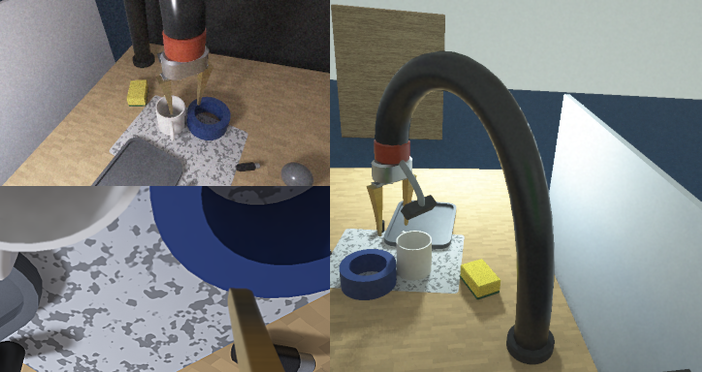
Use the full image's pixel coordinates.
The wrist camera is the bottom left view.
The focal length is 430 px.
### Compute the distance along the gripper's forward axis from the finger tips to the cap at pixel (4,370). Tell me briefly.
About 7 centimetres along the axis.

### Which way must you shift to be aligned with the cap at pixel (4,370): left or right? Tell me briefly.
For the cap at pixel (4,370), it's left.

